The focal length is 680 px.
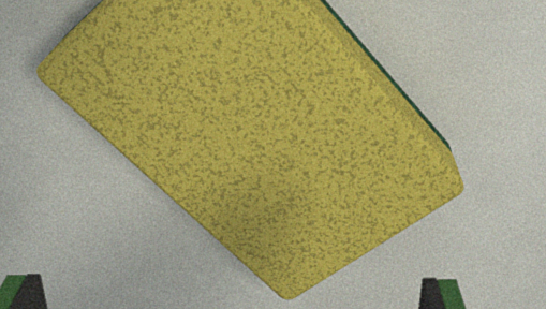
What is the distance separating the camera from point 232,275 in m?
0.25

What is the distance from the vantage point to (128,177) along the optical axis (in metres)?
0.23

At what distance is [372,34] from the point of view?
20.3cm

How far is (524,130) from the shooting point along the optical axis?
0.712 ft

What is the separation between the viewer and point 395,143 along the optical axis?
191mm

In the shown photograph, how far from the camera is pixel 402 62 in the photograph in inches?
8.16

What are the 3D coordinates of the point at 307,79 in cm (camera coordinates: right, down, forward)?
(0.9, -2.0, 18.3)

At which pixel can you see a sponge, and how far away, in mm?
(252, 103), 187 mm

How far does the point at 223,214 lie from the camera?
0.21 meters

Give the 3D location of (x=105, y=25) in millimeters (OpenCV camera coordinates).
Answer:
(-44, -34, 177)

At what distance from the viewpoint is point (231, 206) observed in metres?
0.20
